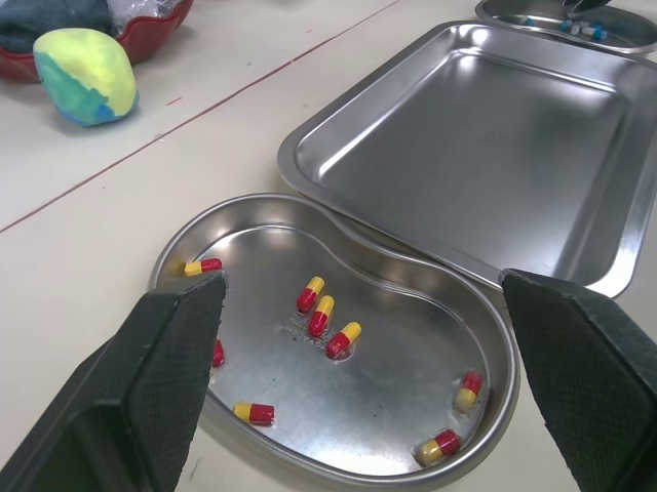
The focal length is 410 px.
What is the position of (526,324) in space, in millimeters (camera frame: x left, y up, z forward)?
(-43, -17, 89)

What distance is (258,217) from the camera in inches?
9.41

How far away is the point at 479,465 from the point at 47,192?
0.29 metres

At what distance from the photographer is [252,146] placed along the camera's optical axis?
0.29m

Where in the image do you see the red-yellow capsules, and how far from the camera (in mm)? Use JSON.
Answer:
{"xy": [324, 311], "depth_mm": 203}

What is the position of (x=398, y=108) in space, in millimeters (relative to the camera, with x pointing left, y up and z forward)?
(-57, 116, 335)

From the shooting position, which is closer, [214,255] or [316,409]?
[316,409]

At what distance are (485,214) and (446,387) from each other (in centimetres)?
12.1

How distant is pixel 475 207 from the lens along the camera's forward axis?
258 mm

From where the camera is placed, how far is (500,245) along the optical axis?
23.6 centimetres

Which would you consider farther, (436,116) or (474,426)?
(436,116)

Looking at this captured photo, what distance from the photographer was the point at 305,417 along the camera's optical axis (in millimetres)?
172

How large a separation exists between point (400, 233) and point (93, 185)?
20.5 cm

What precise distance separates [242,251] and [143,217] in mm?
69

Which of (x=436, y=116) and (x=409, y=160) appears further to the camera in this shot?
(x=436, y=116)

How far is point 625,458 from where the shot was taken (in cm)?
6.1

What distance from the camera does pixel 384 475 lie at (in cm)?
15.5

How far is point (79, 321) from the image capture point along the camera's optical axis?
0.649 ft
